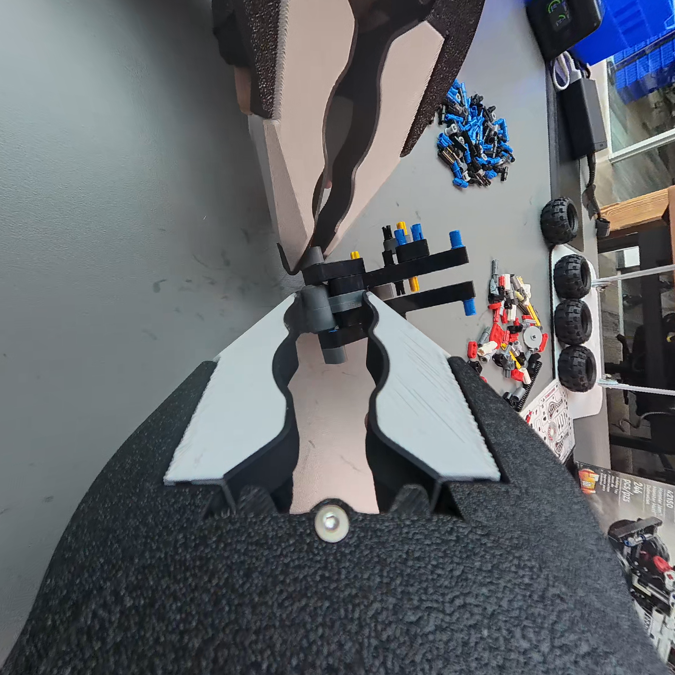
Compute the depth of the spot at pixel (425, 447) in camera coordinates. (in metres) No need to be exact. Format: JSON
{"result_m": 0.07}
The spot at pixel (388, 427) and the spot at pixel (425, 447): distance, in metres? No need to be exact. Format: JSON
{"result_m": 0.01}
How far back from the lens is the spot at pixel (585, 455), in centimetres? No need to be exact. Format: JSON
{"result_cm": 43}
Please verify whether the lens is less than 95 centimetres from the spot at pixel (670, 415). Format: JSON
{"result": false}
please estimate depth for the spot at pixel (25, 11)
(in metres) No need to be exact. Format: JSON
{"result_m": 0.11}
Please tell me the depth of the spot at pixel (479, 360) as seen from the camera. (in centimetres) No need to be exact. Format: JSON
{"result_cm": 28}
